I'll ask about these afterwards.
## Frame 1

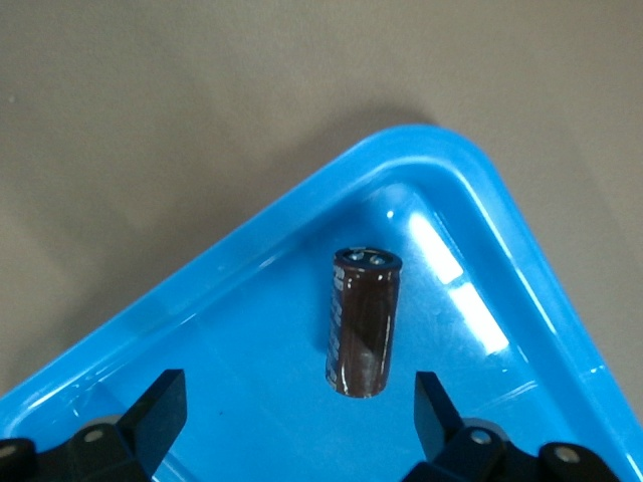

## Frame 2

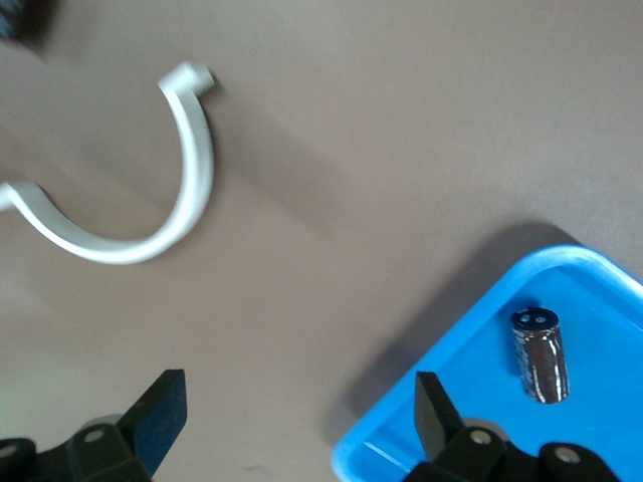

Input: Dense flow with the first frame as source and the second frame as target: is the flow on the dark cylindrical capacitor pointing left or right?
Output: Right
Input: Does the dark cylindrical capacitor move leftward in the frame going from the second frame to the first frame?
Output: Yes
